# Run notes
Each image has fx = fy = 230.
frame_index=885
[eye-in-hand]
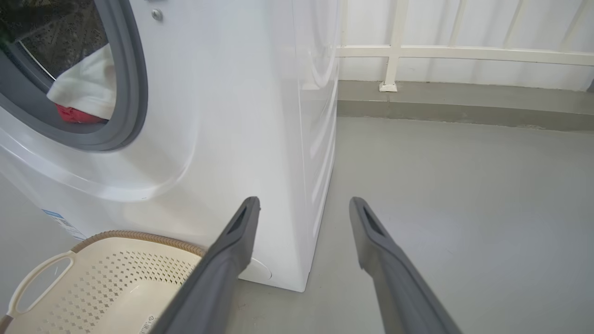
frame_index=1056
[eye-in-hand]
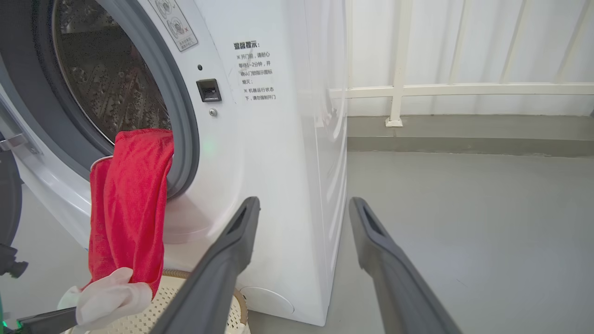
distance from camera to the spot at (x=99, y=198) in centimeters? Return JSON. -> {"result_cm": 33.2}
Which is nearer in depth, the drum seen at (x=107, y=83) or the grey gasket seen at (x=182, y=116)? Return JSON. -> {"result": "grey gasket"}
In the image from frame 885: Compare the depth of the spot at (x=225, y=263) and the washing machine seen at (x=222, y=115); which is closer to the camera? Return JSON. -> {"result": "spot at (x=225, y=263)"}
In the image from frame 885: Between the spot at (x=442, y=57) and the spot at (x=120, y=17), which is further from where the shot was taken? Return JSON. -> {"result": "spot at (x=442, y=57)"}
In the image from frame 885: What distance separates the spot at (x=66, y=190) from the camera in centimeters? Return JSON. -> {"result_cm": 38.4}
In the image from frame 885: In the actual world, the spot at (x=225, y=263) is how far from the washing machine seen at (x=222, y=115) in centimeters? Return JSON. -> {"result_cm": 16.2}
